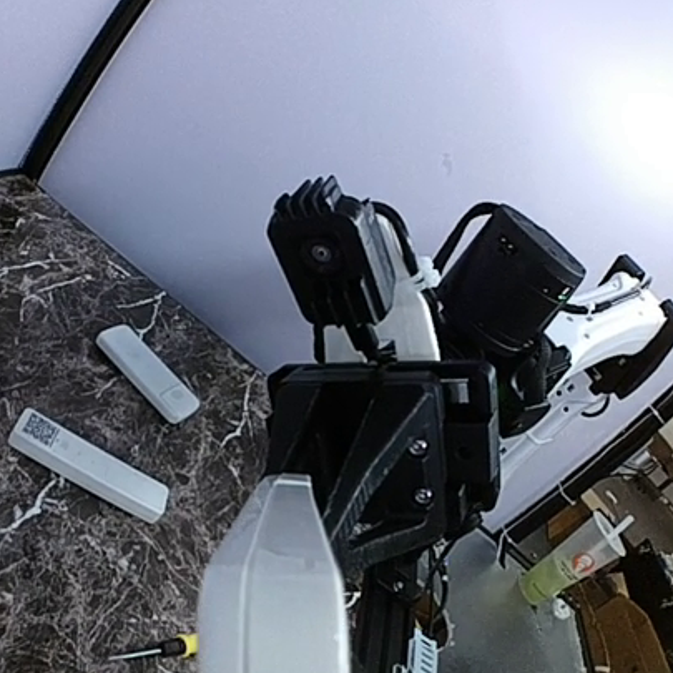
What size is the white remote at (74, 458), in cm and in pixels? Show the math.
Actual size ≈ 14.7 cm
Edges: (16, 425), (164, 509)
Apparent size = sqrt((164 - 16)^2 + (509 - 425)^2) = 170 px
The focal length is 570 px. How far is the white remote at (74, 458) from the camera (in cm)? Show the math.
Distance = focal length * actual size / apparent size = 570 * 14.7 / 170 = 49.3 cm
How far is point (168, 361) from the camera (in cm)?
69.0
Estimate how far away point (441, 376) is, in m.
0.22
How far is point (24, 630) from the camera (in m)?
0.34
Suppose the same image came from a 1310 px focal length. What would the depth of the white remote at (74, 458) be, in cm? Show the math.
Distance = focal length * actual size / apparent size = 1310 * 14.7 / 170 = 113.3 cm
